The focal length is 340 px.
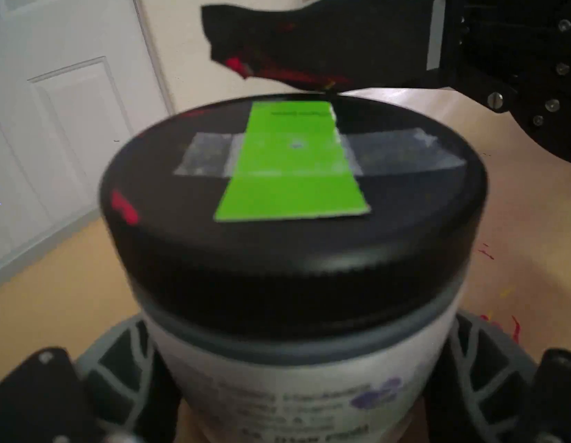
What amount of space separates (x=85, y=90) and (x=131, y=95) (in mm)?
122

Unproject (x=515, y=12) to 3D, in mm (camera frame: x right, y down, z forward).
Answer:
(81, -74, 100)

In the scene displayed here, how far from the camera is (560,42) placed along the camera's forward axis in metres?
0.087

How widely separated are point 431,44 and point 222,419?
124 mm

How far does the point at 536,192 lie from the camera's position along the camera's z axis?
16.9 cm

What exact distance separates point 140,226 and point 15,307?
0.516ft

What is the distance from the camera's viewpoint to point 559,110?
99mm

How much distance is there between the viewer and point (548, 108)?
0.102 meters

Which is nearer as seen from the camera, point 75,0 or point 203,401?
point 203,401

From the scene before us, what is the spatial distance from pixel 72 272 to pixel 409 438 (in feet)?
0.549

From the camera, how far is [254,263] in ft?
0.141

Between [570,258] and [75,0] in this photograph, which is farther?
[75,0]

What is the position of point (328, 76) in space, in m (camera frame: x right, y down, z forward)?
(0.011, -0.039, 0.087)

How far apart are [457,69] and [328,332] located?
117mm

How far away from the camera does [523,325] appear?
4.27 inches

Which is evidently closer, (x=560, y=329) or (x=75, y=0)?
(x=560, y=329)

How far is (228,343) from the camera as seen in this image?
0.168 ft

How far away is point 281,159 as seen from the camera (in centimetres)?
6.1

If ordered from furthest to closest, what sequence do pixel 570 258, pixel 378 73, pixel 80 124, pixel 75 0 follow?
pixel 80 124
pixel 75 0
pixel 570 258
pixel 378 73

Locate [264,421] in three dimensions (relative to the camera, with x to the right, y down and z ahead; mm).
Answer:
(-4, 38, 62)

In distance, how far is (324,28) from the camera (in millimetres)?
80

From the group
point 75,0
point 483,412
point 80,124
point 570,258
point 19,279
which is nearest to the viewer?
point 483,412
